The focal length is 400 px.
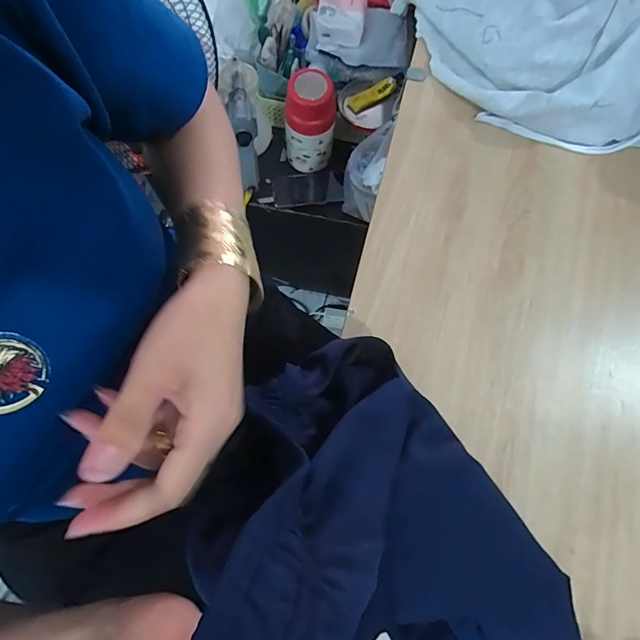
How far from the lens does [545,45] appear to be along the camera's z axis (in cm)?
45.5

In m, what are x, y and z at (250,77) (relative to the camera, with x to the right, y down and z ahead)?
(-0.135, -0.467, 0.774)

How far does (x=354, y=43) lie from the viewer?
819 millimetres

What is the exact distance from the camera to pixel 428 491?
1.068ft

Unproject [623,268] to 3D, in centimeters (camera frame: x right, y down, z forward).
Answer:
(34.1, -5.8, 45.1)

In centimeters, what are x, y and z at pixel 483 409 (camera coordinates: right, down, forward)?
(16.4, 9.0, 40.3)

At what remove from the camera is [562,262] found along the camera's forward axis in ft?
1.47

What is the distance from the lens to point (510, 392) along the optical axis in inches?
16.14

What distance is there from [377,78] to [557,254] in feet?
1.96

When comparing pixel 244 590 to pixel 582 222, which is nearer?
pixel 244 590

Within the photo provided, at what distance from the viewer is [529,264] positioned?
1.463ft

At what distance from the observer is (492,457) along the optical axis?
0.39 metres

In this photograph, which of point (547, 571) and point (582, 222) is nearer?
point (547, 571)

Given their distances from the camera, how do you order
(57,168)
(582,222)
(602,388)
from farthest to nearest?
(582,222), (602,388), (57,168)

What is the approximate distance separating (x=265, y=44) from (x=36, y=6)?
2.432ft

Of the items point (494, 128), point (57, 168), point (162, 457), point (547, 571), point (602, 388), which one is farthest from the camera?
point (494, 128)

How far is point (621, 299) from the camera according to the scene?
443mm

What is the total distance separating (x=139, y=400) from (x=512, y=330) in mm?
373

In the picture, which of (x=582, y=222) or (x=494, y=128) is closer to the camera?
(x=582, y=222)

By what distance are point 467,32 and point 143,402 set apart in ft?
1.95

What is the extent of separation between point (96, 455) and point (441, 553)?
26.9 centimetres

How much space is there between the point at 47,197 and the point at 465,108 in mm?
508

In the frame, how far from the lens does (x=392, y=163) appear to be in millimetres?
485
